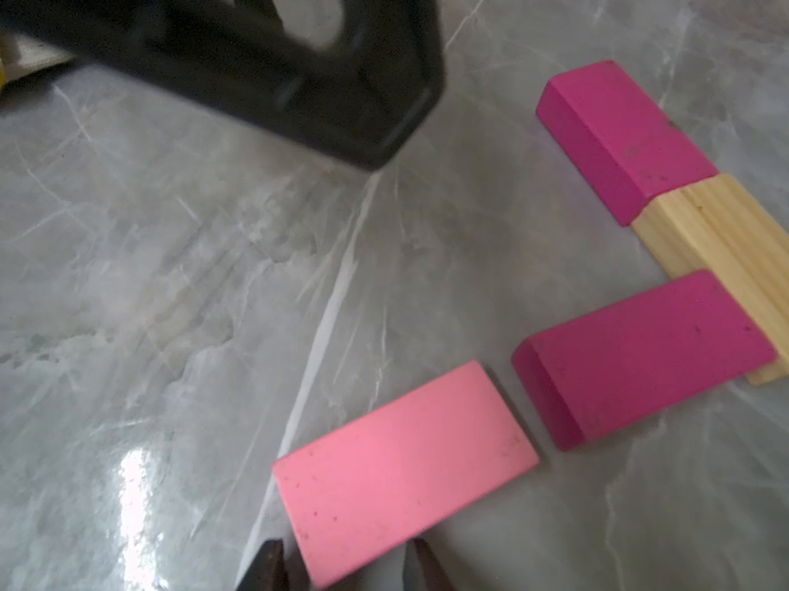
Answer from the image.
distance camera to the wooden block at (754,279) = 11.1 centimeters
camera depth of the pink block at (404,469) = 9.4 centimeters
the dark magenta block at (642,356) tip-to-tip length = 6.2 centimeters
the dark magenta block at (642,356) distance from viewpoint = 10.3 centimeters
